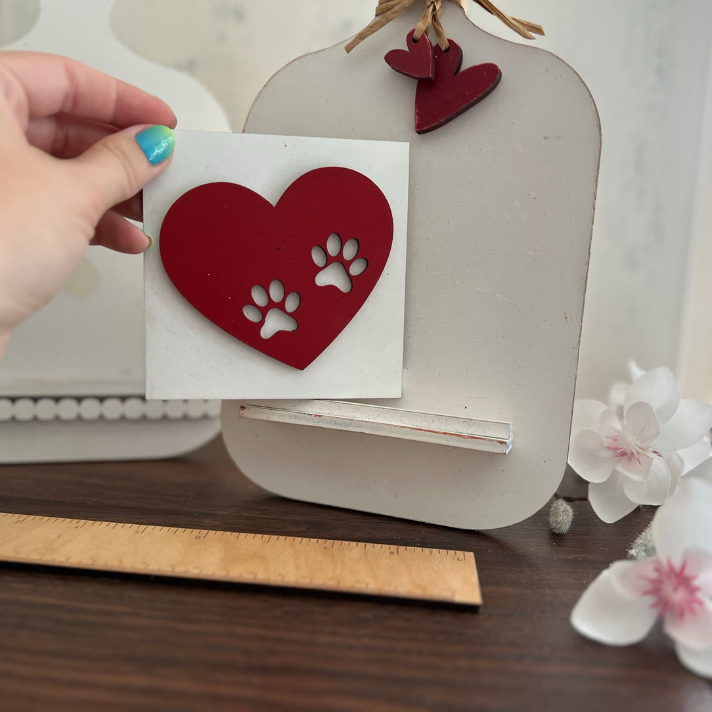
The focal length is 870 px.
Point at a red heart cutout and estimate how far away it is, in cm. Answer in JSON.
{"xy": [284, 251], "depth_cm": 35.5}
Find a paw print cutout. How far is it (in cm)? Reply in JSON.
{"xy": [276, 311], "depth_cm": 35.8}
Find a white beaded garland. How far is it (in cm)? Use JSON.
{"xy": [93, 409], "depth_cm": 44.9}
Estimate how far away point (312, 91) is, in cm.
37.0
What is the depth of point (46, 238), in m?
0.298
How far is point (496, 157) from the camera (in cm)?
34.6
